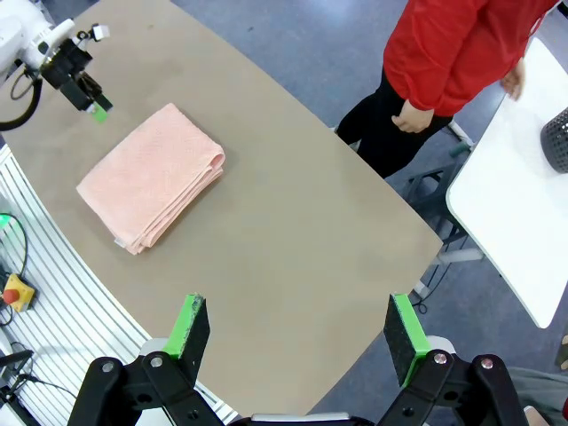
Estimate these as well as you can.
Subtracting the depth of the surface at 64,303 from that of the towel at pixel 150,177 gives -0.097 m.
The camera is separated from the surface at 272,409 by 0.600 m.
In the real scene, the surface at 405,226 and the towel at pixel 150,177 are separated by 0.568 m, point to point.
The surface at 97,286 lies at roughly 0.717 m from the camera.
